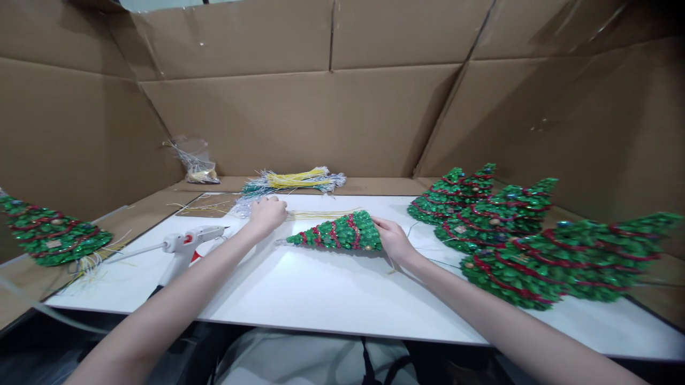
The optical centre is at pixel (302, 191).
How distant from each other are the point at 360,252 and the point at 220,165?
2.240 ft

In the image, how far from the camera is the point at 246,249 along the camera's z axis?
0.891 feet

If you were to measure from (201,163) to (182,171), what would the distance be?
0.373 feet

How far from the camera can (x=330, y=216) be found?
44.2 cm

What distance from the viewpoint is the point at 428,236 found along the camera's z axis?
35.8 cm

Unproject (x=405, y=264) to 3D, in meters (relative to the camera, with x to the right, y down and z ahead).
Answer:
(0.155, 0.146, 0.251)

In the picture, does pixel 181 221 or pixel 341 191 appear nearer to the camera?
pixel 181 221

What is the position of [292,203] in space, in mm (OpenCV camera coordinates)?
(-28, 50, 503)

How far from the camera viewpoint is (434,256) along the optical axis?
30.4cm

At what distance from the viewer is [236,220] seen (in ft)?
1.45

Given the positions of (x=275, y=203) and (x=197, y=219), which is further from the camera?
(x=197, y=219)

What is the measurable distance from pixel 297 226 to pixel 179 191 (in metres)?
0.49

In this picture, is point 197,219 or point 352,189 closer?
point 197,219

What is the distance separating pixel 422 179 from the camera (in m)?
0.65

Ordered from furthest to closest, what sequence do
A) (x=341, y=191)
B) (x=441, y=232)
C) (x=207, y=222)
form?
(x=341, y=191) > (x=207, y=222) > (x=441, y=232)

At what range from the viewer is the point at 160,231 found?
0.41m

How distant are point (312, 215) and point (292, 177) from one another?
23.2cm

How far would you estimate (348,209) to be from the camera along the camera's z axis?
46.5 cm

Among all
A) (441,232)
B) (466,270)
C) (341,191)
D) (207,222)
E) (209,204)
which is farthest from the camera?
(341,191)

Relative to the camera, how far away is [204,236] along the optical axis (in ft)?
1.00

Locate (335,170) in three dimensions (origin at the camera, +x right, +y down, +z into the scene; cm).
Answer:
(13.6, -10.9, 67.3)

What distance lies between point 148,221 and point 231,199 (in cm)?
21.4

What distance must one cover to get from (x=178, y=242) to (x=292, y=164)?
1.682 ft
